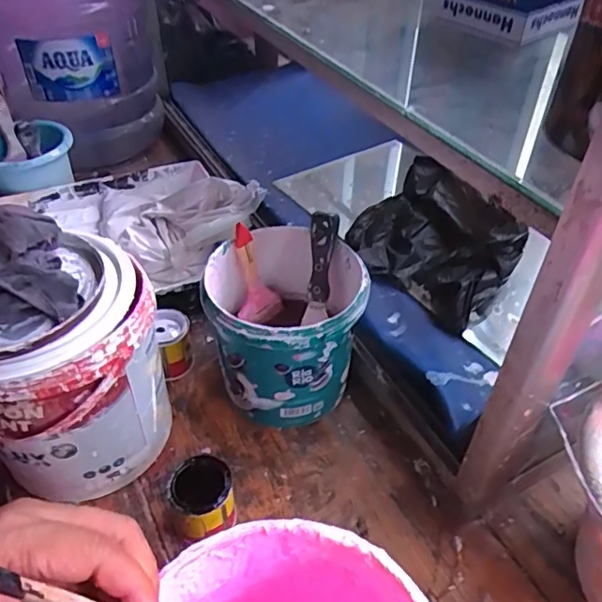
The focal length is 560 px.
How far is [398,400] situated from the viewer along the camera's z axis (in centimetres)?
60.6

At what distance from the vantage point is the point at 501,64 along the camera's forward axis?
0.60m

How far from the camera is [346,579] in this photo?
0.36 meters

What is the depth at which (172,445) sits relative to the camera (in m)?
0.59

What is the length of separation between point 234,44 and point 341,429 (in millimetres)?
914

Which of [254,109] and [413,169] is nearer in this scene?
[413,169]

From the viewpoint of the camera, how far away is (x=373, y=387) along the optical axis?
0.63 metres

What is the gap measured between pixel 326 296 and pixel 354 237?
0.561ft

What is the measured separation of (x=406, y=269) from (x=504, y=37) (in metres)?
0.28

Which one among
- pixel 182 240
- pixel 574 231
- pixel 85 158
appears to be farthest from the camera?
pixel 85 158

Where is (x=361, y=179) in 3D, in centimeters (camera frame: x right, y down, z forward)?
(13.4, -26.9, 123.6)

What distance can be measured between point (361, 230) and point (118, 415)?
1.345 ft

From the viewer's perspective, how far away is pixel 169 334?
637mm

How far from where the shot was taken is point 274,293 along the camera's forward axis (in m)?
0.65

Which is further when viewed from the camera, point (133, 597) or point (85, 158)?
point (85, 158)

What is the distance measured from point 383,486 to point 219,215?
0.41 m

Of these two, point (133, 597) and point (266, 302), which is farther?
point (266, 302)

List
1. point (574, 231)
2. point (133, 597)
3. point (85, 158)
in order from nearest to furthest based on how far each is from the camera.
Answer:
point (133, 597), point (574, 231), point (85, 158)

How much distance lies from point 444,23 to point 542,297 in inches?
15.82

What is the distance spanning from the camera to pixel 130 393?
1.623ft

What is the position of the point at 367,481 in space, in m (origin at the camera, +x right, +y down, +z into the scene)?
(0.068, 0.184, 0.569)

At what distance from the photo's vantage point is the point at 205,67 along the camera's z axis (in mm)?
1196

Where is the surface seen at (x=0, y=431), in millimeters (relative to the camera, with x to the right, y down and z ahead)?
(-254, 111, 471)
